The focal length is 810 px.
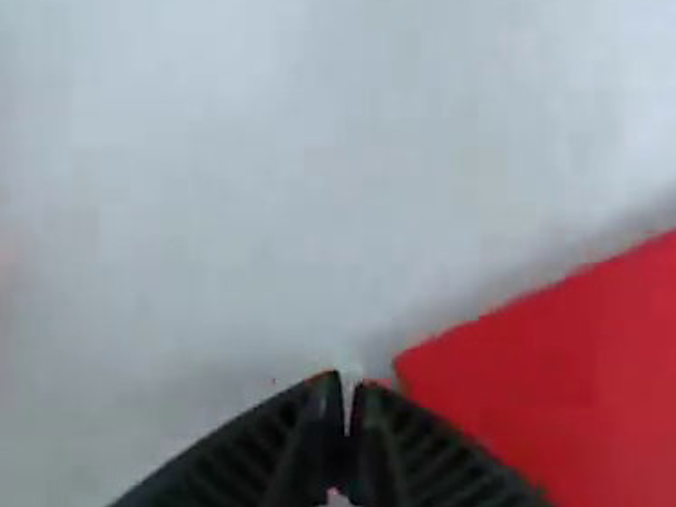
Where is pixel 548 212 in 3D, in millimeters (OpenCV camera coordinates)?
(35, -7, 136)

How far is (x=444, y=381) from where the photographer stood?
135 millimetres

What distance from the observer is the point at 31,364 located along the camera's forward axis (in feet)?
0.523

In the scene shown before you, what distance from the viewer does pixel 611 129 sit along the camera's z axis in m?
0.134

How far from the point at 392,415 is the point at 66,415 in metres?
0.072

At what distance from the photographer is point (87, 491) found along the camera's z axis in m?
0.155

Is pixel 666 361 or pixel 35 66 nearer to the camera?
pixel 666 361

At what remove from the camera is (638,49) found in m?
0.133

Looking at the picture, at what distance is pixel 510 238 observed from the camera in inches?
5.41

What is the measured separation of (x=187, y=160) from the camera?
15.0cm

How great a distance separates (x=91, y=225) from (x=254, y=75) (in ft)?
0.136

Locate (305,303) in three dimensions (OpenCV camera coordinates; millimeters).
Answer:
(-6, 9, 146)

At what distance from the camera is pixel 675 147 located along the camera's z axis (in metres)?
0.131

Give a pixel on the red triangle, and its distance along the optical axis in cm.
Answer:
(635,372), 12.6 cm

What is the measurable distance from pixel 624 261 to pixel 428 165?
0.120 ft

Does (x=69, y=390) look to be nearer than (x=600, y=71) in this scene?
No

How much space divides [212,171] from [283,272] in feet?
0.074
